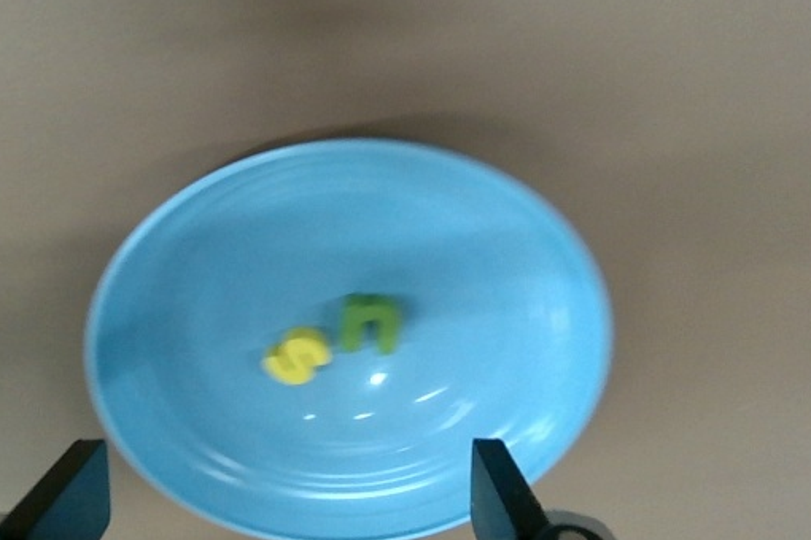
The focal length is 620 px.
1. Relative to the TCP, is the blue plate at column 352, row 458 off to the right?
yes
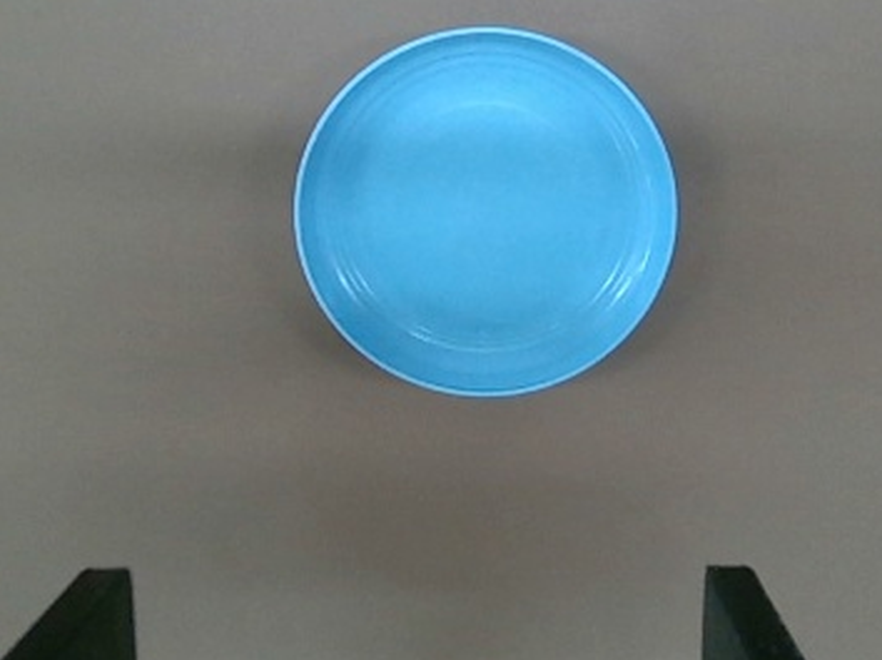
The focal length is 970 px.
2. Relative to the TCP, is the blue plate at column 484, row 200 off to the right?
yes
